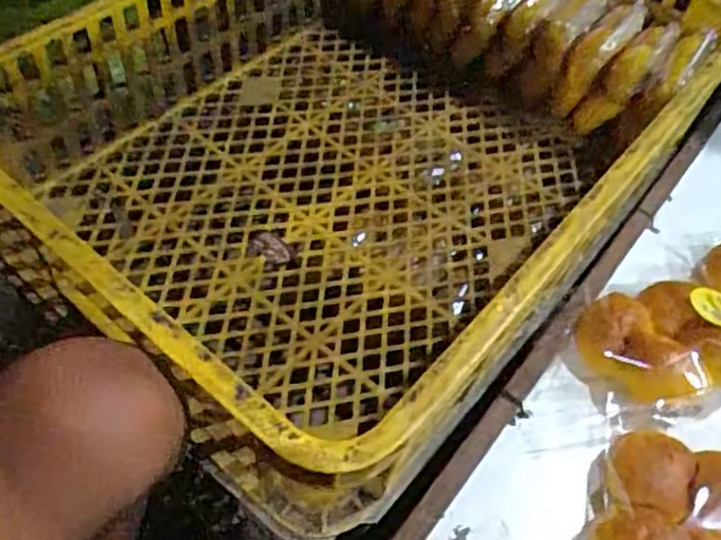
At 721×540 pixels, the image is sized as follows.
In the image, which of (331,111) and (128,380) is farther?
(331,111)

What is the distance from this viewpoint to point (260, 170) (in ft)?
2.239

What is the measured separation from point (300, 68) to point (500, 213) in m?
0.285

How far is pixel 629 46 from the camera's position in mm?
677

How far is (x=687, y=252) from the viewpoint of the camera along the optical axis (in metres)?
0.654

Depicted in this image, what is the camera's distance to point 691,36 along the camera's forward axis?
0.672m

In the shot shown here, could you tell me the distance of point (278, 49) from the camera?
776 millimetres

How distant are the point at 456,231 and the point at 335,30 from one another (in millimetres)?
316

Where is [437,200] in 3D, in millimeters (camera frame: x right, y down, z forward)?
(75, -68, 685)

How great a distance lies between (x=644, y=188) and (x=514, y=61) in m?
0.202

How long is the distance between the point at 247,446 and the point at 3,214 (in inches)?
9.61

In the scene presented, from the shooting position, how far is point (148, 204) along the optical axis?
647 millimetres

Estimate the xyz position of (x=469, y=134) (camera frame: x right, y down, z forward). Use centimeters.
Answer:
(11.6, -14.6, 75.1)

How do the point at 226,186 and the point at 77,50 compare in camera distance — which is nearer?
the point at 77,50

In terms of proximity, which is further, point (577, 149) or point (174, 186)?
point (577, 149)

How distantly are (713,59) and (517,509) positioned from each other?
16.91 inches

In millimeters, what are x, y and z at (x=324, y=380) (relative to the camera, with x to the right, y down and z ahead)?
(-28, 86, 551)

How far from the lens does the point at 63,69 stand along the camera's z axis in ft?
1.965

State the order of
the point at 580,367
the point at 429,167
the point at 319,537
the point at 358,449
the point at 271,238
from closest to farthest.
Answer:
the point at 358,449
the point at 319,537
the point at 580,367
the point at 271,238
the point at 429,167

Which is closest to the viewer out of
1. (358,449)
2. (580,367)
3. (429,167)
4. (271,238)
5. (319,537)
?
(358,449)

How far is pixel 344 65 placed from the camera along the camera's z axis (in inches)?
30.89

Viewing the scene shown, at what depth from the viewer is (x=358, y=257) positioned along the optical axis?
634 mm

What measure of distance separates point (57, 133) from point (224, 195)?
0.535 feet
